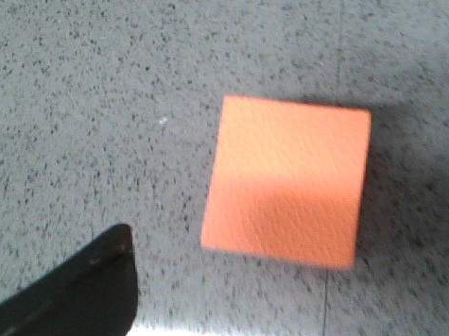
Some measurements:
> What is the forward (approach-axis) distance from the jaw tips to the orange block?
6.3 centimetres
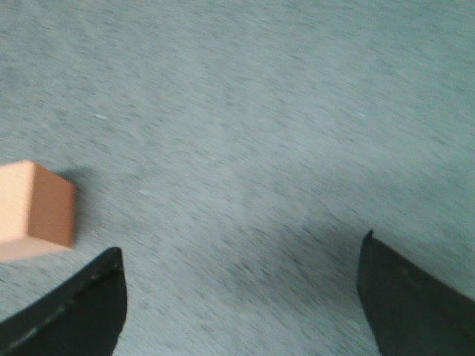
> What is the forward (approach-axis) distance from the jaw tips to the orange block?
15.1 centimetres
